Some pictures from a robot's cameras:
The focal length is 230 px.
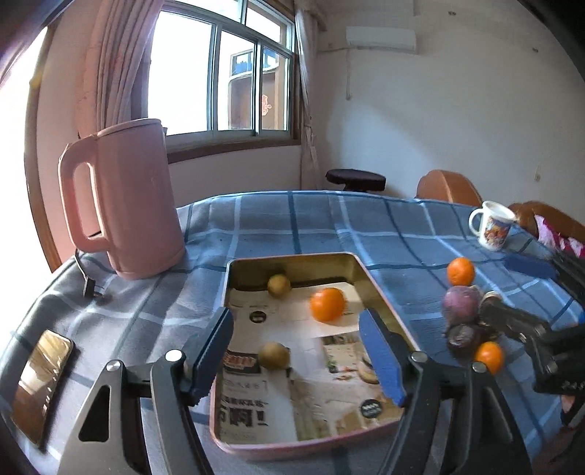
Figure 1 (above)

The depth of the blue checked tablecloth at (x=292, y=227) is 0.40 metres.
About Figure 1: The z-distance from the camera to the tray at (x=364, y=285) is 0.24 metres.
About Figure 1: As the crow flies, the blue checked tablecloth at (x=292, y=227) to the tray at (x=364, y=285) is 0.20 metres.
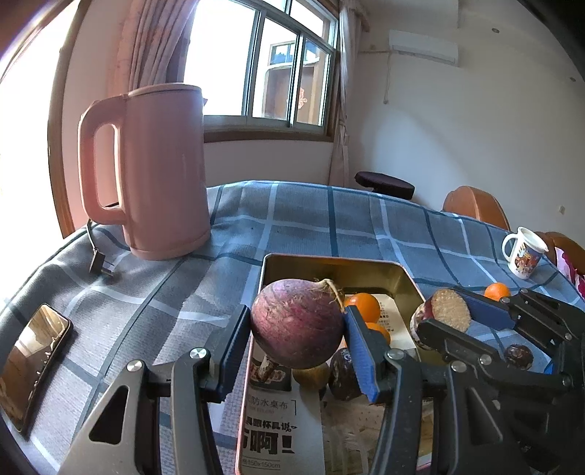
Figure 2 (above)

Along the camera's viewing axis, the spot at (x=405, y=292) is 0.21 metres out.
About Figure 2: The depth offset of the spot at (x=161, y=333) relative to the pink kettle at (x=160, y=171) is -0.06 metres.
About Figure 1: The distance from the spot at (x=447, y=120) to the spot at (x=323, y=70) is 1.54 metres.
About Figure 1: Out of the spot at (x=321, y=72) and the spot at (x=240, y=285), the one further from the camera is the spot at (x=321, y=72).
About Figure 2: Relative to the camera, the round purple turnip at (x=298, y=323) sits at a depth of 0.10 metres.
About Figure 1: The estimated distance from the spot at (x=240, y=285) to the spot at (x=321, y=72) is 2.83 metres.
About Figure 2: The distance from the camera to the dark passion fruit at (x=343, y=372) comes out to 0.13 metres.
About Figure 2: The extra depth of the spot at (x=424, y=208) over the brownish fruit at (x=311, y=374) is 0.28 metres.
